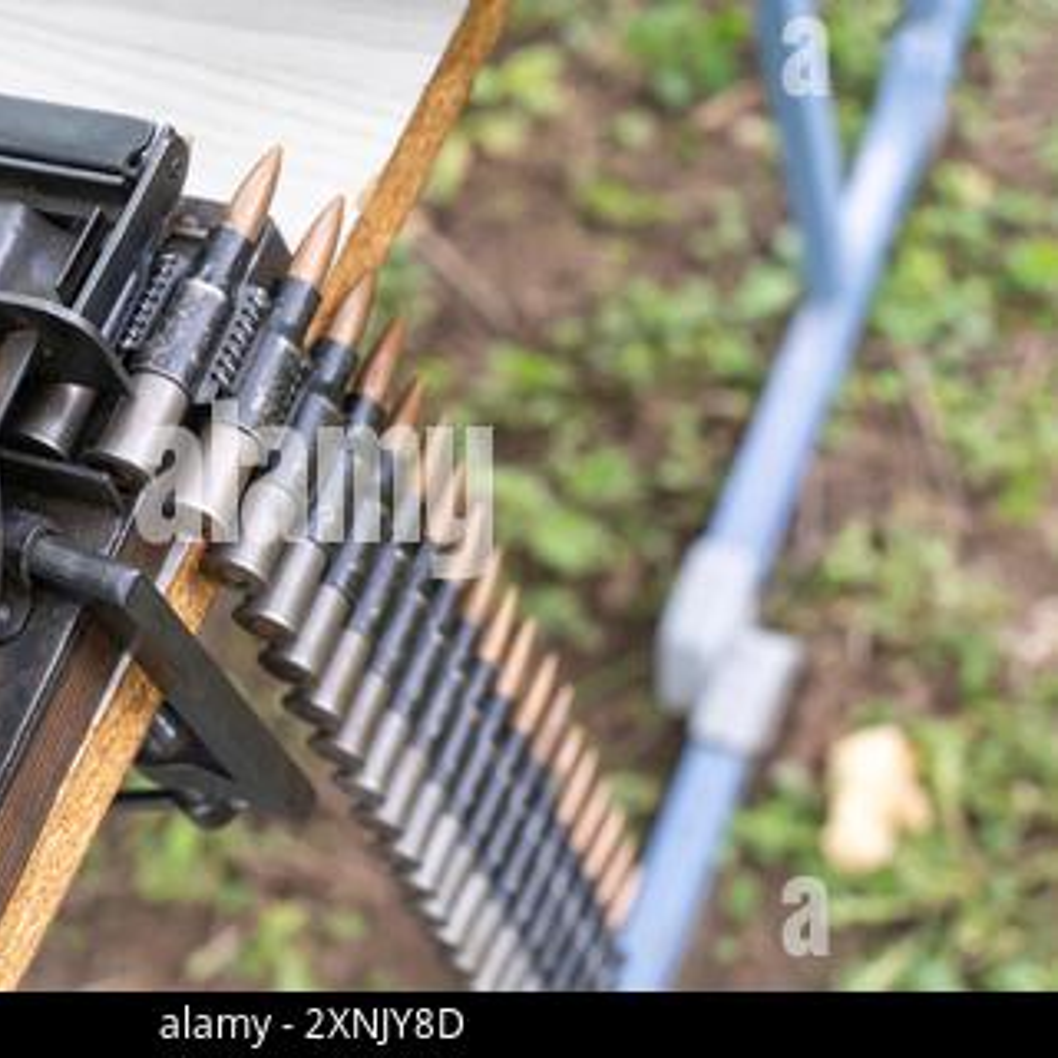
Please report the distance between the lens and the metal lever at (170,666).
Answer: 26.1 in.
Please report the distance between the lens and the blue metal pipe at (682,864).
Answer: 40.9 in.
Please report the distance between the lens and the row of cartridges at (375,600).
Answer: 29.1 in.
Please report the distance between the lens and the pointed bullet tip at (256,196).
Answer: 26.8 in.
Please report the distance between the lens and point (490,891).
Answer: 33.5 in.
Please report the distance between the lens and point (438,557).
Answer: 30.6 in.
